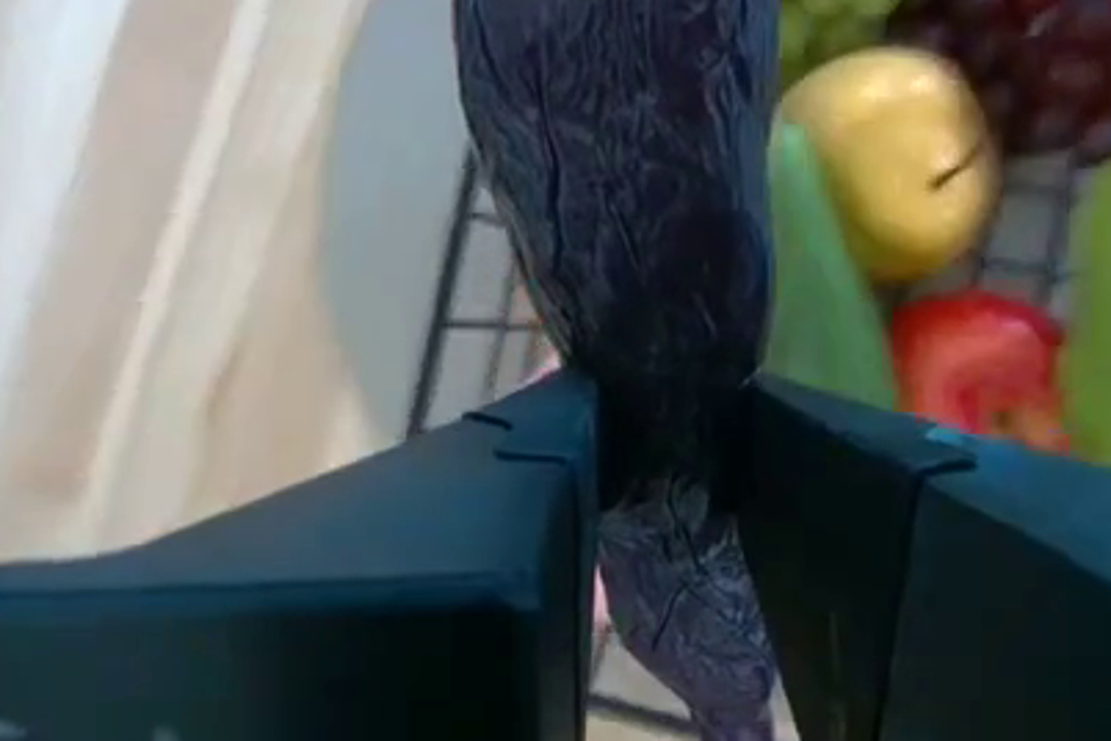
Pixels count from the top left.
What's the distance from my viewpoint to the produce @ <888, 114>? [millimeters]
Roughly 266 mm from the viewpoint.
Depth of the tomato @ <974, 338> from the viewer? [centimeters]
Maybe 26.2 cm.
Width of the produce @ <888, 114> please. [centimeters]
Best guess: 5.0 cm.
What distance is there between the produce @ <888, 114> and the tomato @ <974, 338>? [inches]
Just about 2.8 in.
